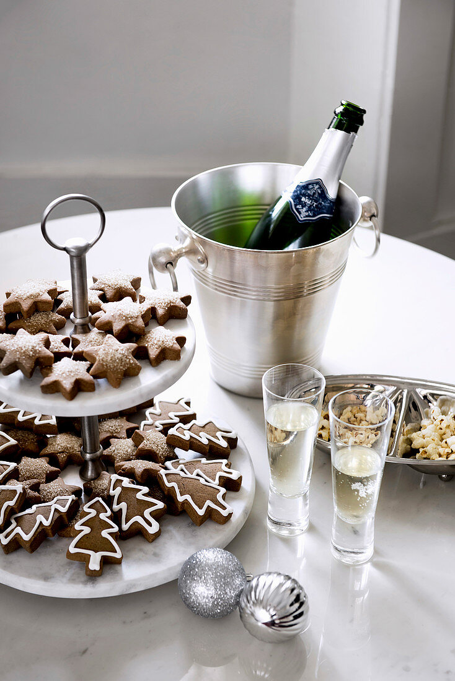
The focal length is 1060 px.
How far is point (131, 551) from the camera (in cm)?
91.4
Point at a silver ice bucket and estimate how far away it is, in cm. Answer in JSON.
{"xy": [257, 281], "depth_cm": 105.0}
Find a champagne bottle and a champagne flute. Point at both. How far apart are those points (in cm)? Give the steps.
Champagne bottle: pixel (310, 190), depth ≈ 118.5 cm
Champagne flute: pixel (291, 442), depth ≈ 90.9 cm
Offset across the image ≈ 25.7 cm
Depth offset = 118.5 - 90.9 = 27.6 cm
Total distance = √(offset across the image² + depth offset²) = √(25.7² + 27.6²) = 37.7 cm
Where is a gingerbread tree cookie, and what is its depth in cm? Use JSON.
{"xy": [95, 538], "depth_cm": 89.8}
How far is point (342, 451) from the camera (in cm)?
87.7
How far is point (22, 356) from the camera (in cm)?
86.7
